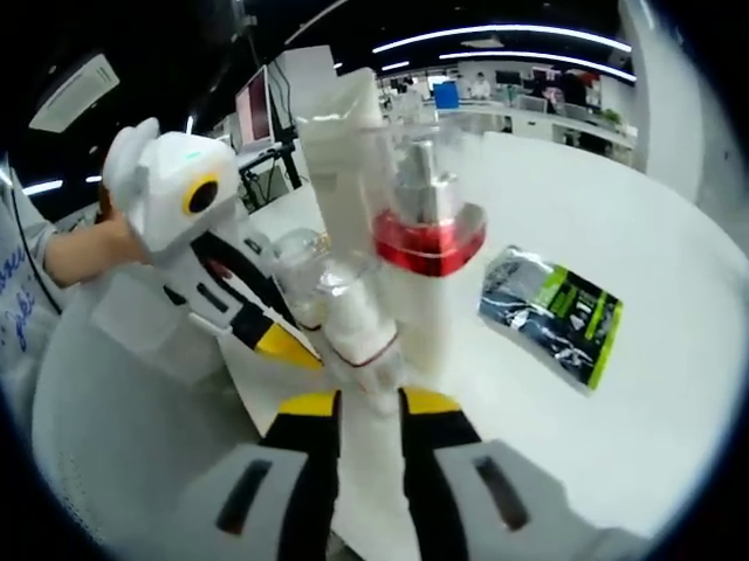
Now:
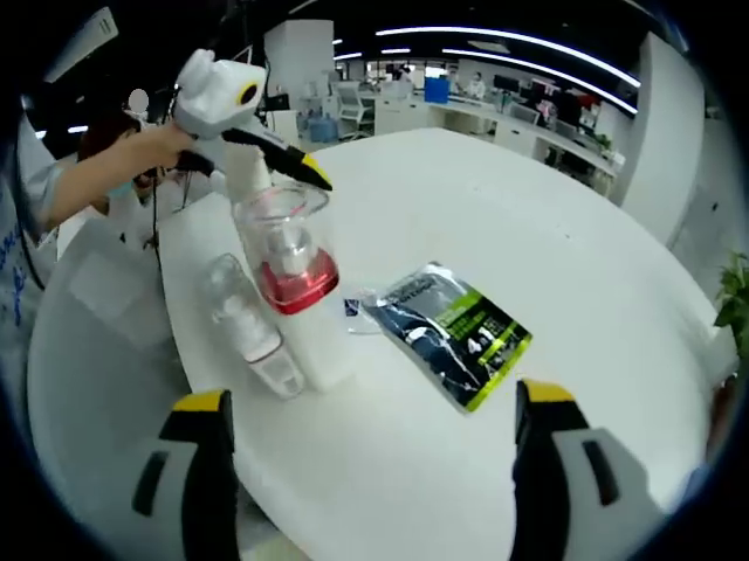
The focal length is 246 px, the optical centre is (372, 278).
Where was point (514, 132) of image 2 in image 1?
[530, 124]
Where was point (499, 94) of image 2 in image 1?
[504, 89]
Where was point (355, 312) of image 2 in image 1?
hidden
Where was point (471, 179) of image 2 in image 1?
[513, 168]
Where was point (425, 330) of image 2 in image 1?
[527, 312]
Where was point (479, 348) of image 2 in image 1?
[582, 323]
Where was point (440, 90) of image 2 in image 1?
[450, 95]
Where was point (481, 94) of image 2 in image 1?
[487, 93]
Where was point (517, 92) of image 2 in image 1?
[521, 85]
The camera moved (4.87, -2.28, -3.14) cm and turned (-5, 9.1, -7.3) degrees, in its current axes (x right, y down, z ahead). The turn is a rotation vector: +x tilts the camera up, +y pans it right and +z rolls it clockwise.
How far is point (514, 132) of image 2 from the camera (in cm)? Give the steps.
Match in image 1: (530, 124)
Lens distortion: too large to triangulate
Depth ≈ 161.0 cm
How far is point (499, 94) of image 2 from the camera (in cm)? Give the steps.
Match in image 1: (504, 89)
Lens distortion: too large to triangulate
Depth ≈ 305.0 cm
